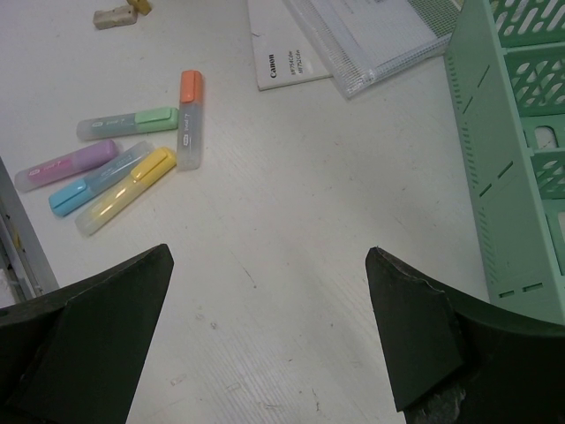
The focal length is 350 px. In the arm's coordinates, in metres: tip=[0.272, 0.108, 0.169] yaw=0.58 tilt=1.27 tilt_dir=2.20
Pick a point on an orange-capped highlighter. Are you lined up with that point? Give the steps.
Orange-capped highlighter: pixel (189, 147)
Spot straight below the gripper: (301, 304)
Gap right in the image ≈ -0.110 m
Gap up in the image ≈ 0.152 m
Image right, in the arm's axes = (cos(yaw), sin(yaw)) = (cos(0.58), sin(0.58)) = (0.836, 0.548)
Image up, in the arm's axes = (-sin(yaw), cos(yaw)) = (-0.548, 0.836)
Move = gap right × image right + gap up × image up = -0.110 × (0.836, 0.548) + 0.152 × (-0.548, 0.836) = (-0.175, 0.067) m
Goal = tip + move = (0.272, 0.108) + (-0.175, 0.067) = (0.097, 0.175) m
Length of the move = √((-0.175)² + 0.067²) = 0.187 m
Lined up (within 0.02 m)? 0.187 ≥ 0.02, so no
